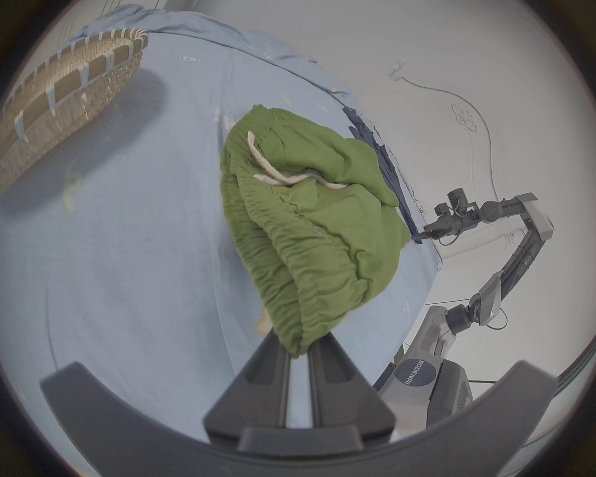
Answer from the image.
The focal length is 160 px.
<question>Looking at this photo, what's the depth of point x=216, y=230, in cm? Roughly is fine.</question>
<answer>It's 13 centimetres away.</answer>
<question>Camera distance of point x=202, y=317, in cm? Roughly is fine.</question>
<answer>Roughly 10 centimetres from the viewpoint.</answer>
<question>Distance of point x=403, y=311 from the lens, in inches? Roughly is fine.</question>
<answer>Point x=403, y=311 sits about 11 inches away.</answer>
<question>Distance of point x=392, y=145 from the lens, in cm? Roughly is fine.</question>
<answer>Estimated at 90 centimetres.</answer>
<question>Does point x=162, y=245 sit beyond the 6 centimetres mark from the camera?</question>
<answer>yes</answer>
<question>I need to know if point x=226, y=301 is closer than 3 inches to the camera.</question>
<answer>no</answer>
